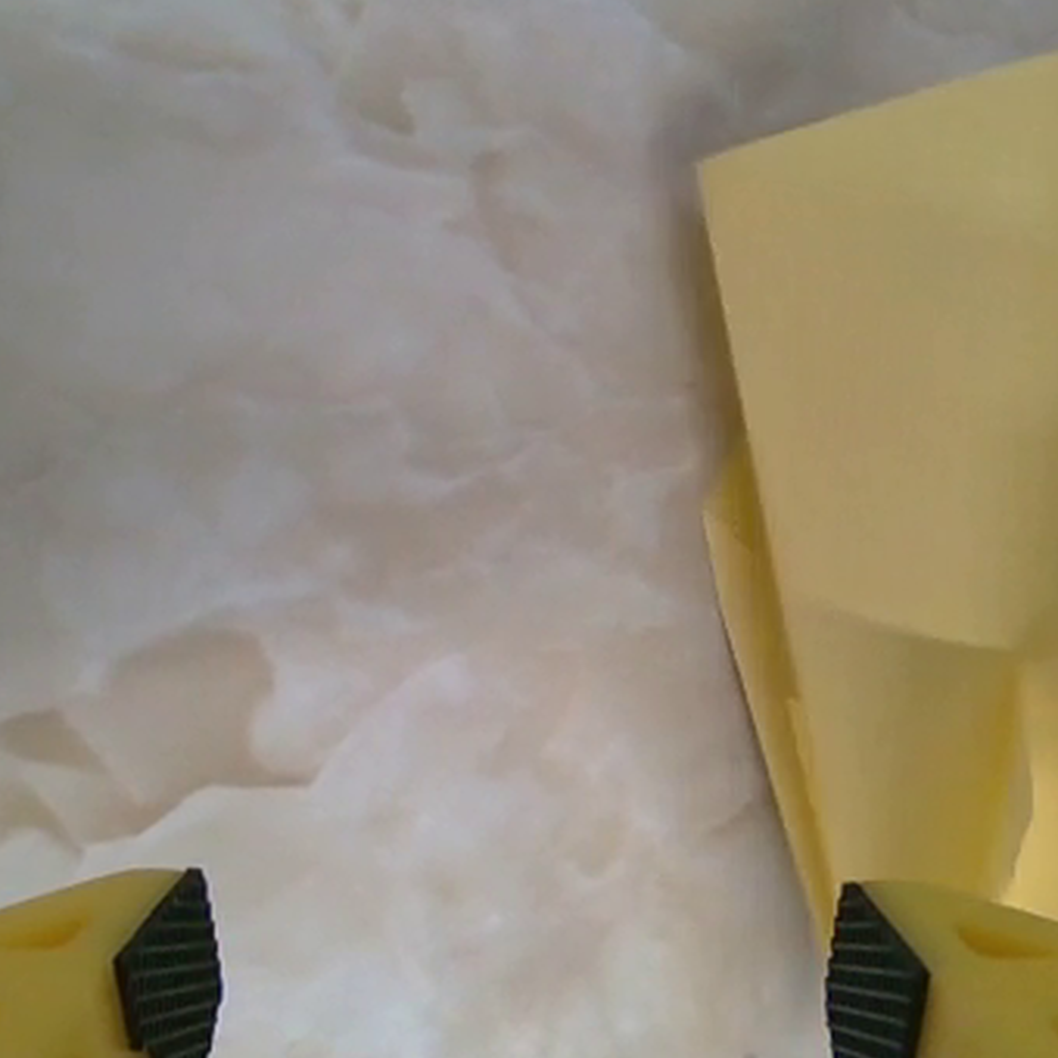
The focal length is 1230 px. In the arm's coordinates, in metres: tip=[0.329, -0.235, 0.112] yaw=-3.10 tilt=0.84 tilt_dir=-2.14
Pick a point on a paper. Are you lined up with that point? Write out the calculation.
Paper: pixel (1043, 430)
Spot straight below the gripper: (155, 842)
Offset right in the picture: about 0.124 m
Offset up in the picture: about 0.064 m
Picture right, in the arm's axes = (cos(yaw), sin(yaw)) = (cos(-3.10), sin(-3.10)) = (-0.999, -0.042)
Picture up, in the arm's axes = (-sin(yaw), cos(yaw)) = (0.042, -0.999)
Move = offset right * picture right + offset up * picture up = 0.124 * (-0.999, -0.042) + 0.064 * (0.042, -0.999) = (-0.121, -0.069) m
New position = tip + move = (0.329, -0.235) + (-0.121, -0.069) = (0.208, -0.304) m
Distance to move = sqrt((-0.121)^2 + (-0.069)^2) = 0.139 m
Lined up (within 0.02 m)? 0.139 >= 0.02, so no
